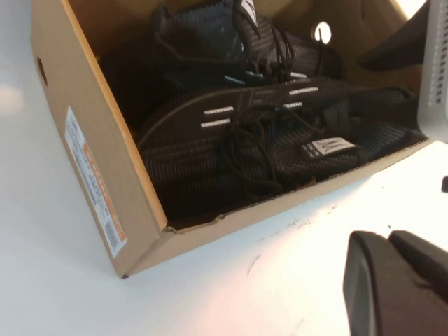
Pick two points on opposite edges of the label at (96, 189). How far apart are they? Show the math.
Physical size ~ 10.8 cm
Edges: (66, 115), (120, 249)
Apparent size = sqrt((120 - 66)**2 + (249 - 115)**2) = 144 px
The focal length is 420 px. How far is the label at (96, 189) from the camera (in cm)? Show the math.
Depth = focal length * physical size / apparent size = 420 * 10.8 / 144 = 31.5 cm
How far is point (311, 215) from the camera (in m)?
0.442
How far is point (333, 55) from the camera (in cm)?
46.1
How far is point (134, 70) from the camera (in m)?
0.350
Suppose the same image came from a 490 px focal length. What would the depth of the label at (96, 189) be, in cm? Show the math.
Depth = focal length * physical size / apparent size = 490 * 10.8 / 144 = 36.8 cm
